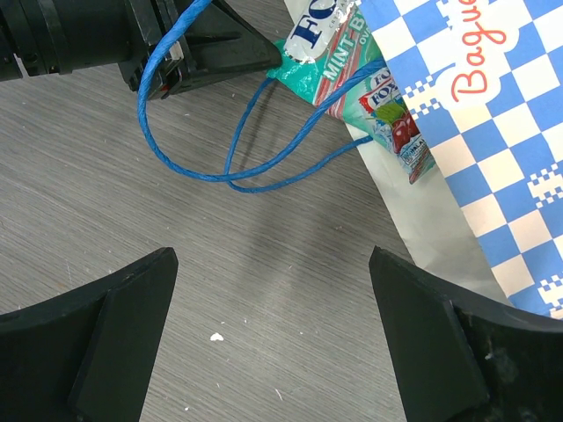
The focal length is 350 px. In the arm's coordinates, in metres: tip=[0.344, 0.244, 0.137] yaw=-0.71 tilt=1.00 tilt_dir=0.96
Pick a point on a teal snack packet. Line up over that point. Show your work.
Teal snack packet: at (331, 43)
Where the gripper would land: (296, 255)
Error right in the picture ≈ 0.029 m
Error up in the picture ≈ 0.146 m
Picture right, in the arm's axes = (cos(yaw), sin(yaw)) = (cos(-0.71), sin(-0.71)) = (0.758, -0.652)
Picture up, in the arm's axes = (-sin(yaw), cos(yaw)) = (0.652, 0.758)
Move = error right × picture right + error up × picture up = 0.029 × (0.758, -0.652) + 0.146 × (0.652, 0.758) = (0.117, 0.092) m
New position = tip + move = (0.344, 0.244) + (0.117, 0.092) = (0.461, 0.336) m
Distance to move = √(0.117² + 0.092²) = 0.149 m
Lined up before the move (within 0.02 m)? 0.149 ≥ 0.02, so no
